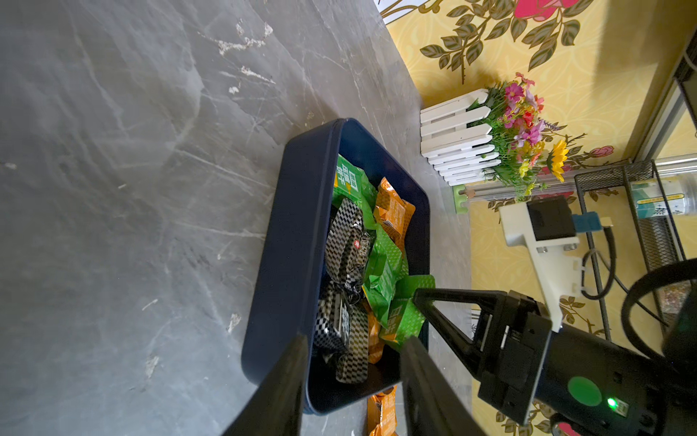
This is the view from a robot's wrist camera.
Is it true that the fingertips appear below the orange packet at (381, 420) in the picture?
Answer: No.
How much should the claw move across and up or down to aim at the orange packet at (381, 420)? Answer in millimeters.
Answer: Right 33 mm / down 210 mm.
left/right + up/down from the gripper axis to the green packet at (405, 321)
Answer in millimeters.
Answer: Right 55 mm / down 113 mm.
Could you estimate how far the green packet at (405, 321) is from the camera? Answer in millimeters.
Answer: Approx. 242 mm.
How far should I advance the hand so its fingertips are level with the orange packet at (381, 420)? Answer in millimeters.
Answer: Approx. 73 mm.
